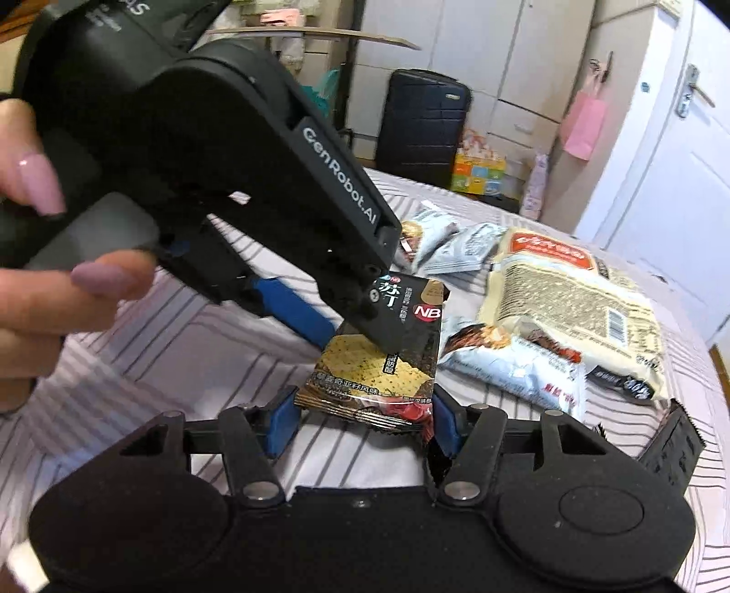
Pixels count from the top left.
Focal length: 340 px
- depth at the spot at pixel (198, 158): 75 mm
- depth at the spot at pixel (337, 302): 136 mm
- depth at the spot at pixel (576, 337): 205 mm
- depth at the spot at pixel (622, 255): 999 mm
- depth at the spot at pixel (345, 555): 43 mm
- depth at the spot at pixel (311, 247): 108 mm
